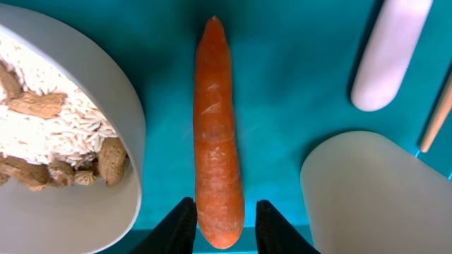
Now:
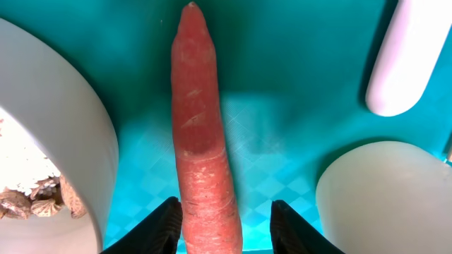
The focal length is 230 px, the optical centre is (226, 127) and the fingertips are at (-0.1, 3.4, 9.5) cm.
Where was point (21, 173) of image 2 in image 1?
[69, 148]
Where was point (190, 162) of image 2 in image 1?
[206, 142]
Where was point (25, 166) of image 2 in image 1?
[73, 142]
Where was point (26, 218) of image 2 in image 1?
[70, 185]
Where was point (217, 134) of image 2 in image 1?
[229, 120]
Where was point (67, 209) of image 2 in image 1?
[102, 179]
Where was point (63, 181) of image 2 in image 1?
[101, 155]
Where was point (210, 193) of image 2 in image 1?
[221, 169]
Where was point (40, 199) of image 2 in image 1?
[81, 170]
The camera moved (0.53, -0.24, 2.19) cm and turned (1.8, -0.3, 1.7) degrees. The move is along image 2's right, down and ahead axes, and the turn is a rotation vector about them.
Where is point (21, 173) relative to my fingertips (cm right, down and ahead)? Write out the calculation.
In image 1: (69, 148)
Lens distortion: small
Corrected for the turn = (69, 148) rotated by (-1.8, 0.3, -1.7) degrees = (71, 160)
Disparity in x = 71 - 21 = 50 px
Pixels from centre = 71 - 226 = -155 px
Depth = (focal length · move right - pixels from centre · move ahead) / disparity = (230 · 0.53 - (-155) · 2.19) / 50 = (121.9 - (-339.45)) / 50 = 461.35 / 50 = 9.2 cm
Right of the camera = (x - centre x) · depth / focal length = (21 - 226) · 9.2 / 230 = -8.2 cm
Down from the camera = (y - centre y) · depth / focal length = (173 - 127) · 9.2 / 230 = 1.8 cm
Offset = (right, down, depth) - fingertips = (-8.2, 1.8, 9.2) - (-0.1, 3.4, 9.5) = (-8.1, -1.6, -0.3) cm
Between the fingers? no
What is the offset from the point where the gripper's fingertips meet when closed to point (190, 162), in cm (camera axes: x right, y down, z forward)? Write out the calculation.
In image 1: (206, 142)
Lens distortion: small
Corrected for the turn = (206, 142) rotated by (-1.8, 0.3, -1.7) degrees = (208, 150)
Disparity in x = 208 - 190 = 18 px
Pixels from centre = 208 - 226 = -18 px
Depth = (focal length · move right - pixels from centre · move ahead) / disparity = (230 · 0.53 - (-18) · 2.19) / 18 = (121.9 - (-39.42)) / 18 = 161.32 / 18 = 9.0 cm
Right of the camera = (x - centre x) · depth / focal length = (190 - 226) · 9.0 / 230 = -1.4 cm
Down from the camera = (y - centre y) · depth / focal length = (162 - 127) · 9.0 / 230 = 1.4 cm
Offset = (right, down, depth) - fingertips = (-1.4, 1.4, 9.0) - (-0.1, 3.4, 9.5) = (-1.3, -2.0, -0.5) cm
Between the fingers? no
